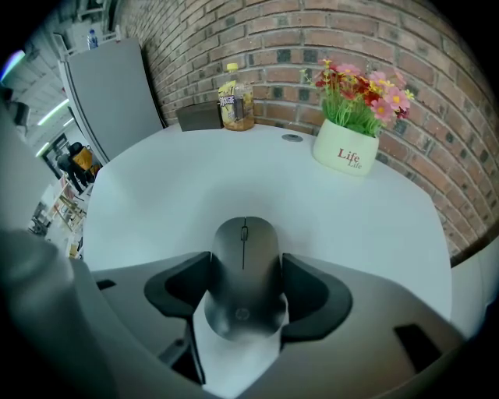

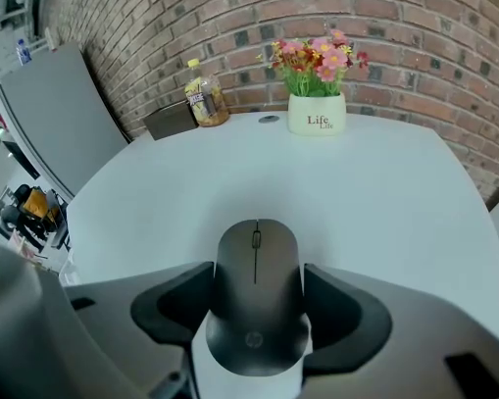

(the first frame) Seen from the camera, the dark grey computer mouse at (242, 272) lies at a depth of 7 cm.
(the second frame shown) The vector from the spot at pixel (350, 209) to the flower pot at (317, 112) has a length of 19 cm.
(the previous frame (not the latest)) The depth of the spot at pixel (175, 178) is 21 cm.
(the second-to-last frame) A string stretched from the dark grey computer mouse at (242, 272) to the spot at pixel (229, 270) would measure 1 cm.
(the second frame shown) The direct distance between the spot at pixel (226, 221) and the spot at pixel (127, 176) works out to 39 cm.
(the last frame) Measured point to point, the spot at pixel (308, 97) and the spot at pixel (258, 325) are 32 cm apart.
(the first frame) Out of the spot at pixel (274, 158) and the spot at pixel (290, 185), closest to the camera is the spot at pixel (290, 185).
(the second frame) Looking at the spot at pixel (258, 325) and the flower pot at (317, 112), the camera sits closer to the spot at pixel (258, 325).
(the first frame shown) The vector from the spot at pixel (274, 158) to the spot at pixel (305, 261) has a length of 20 cm.
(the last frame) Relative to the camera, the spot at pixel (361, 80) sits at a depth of 26 cm.
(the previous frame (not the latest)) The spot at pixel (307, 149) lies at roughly 25 cm from the camera.
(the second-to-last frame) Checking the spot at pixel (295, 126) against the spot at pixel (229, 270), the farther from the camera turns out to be the spot at pixel (295, 126).
